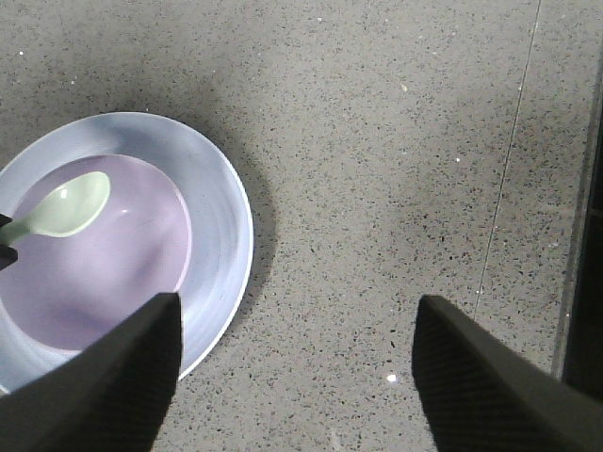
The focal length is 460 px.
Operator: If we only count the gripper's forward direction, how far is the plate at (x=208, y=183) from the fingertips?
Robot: 254 millimeters
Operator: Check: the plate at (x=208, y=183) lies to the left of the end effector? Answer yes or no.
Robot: yes
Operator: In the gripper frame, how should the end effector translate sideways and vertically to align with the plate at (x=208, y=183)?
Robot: left: 71 millimeters, then down: 42 millimeters
